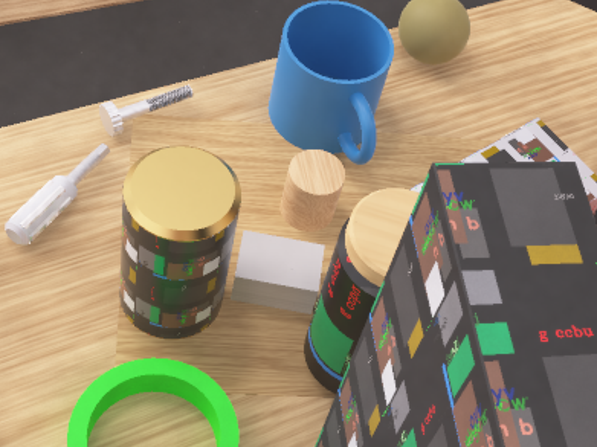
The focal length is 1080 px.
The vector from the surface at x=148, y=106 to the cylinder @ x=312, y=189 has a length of 6 inches.
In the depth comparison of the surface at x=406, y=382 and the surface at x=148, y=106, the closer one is the surface at x=406, y=382.
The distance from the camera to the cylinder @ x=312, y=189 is 28 inches.
